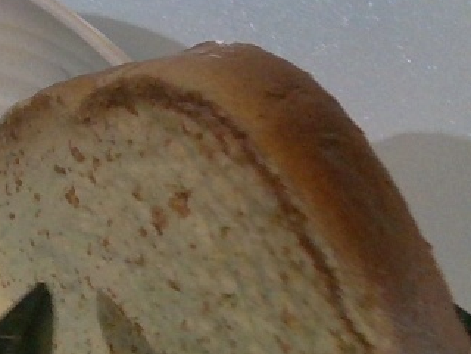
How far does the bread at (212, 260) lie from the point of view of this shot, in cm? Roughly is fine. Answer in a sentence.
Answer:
The depth is 8 cm.
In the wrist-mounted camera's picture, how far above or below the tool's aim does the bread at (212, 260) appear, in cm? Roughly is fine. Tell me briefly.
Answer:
Should be 2 cm up.
